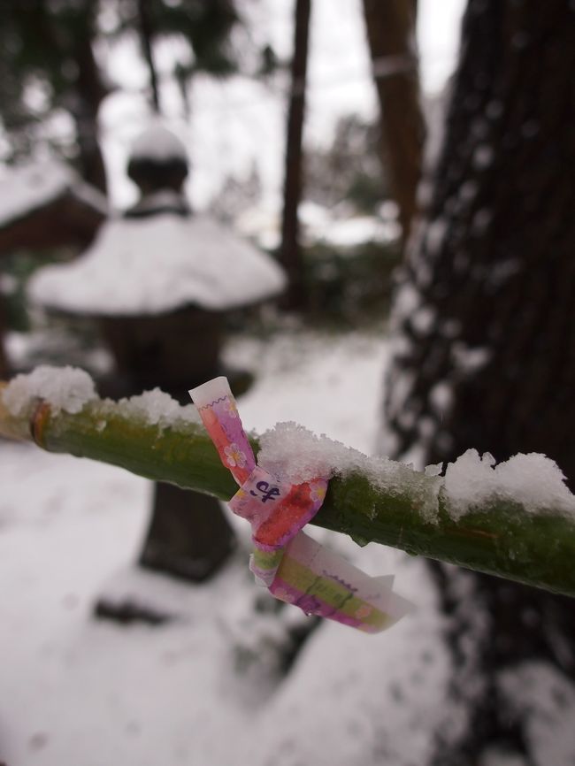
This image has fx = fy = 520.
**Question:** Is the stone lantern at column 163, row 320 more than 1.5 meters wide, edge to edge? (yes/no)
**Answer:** no

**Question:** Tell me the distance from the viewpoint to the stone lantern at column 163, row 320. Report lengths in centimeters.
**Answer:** 185.5 centimeters

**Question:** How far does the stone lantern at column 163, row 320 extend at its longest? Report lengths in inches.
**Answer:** 65.0 inches

